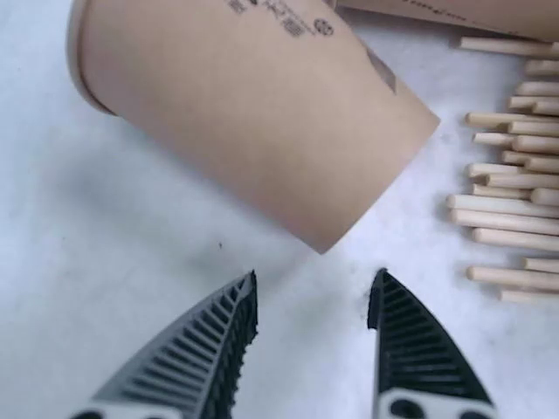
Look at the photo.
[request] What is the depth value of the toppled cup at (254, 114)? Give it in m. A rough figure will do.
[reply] 0.10 meters or so.
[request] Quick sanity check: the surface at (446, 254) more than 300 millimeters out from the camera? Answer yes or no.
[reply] no
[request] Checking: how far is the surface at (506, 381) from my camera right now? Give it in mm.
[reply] It's about 135 millimeters away.
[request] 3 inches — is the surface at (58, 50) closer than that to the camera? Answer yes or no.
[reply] no
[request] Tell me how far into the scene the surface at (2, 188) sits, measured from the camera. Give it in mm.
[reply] Depth: 168 millimeters.
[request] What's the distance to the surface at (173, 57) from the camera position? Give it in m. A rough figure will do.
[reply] I'd say 0.10 meters.
